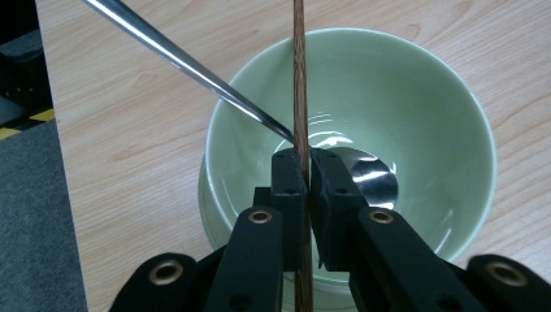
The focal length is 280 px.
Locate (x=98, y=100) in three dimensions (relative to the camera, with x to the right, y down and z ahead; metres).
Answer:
(-0.144, -0.045, 0.226)

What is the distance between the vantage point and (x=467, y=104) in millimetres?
123

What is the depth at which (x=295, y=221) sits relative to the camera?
0.256 feet

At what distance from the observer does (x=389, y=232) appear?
0.065m

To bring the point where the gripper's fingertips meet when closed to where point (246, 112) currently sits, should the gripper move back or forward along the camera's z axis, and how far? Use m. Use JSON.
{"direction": "forward", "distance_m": 0.024}

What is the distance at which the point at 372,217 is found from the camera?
7.0cm

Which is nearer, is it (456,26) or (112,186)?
(112,186)

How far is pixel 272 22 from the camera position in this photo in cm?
24.0

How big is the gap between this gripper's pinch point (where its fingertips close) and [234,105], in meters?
0.048

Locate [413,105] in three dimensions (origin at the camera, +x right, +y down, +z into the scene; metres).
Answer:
(0.073, -0.027, 0.149)

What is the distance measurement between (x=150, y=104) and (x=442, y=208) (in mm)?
208

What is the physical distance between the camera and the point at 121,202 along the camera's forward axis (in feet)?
0.634

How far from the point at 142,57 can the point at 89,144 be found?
8.5 cm

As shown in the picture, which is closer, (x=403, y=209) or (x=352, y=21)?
(x=403, y=209)

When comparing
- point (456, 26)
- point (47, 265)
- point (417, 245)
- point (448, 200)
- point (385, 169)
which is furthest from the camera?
point (47, 265)

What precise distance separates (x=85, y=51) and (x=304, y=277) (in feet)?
0.900

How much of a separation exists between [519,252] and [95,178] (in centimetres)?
27.5

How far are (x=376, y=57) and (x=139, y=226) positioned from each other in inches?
6.98

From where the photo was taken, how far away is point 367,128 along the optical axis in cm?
17.8

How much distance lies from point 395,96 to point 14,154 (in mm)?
1275

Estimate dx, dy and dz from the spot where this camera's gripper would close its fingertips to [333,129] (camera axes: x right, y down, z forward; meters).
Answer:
(0.028, -0.025, 0.071)

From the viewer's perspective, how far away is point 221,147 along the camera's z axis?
0.134 meters

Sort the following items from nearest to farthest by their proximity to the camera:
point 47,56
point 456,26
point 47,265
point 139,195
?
1. point 139,195
2. point 456,26
3. point 47,56
4. point 47,265

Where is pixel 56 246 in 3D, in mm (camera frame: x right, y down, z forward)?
(-665, 273, 848)

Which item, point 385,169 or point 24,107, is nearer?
point 385,169

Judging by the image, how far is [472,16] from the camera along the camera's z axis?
22.4cm

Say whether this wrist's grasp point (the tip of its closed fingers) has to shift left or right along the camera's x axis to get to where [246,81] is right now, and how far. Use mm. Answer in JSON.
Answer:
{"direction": "left", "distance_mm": 24}
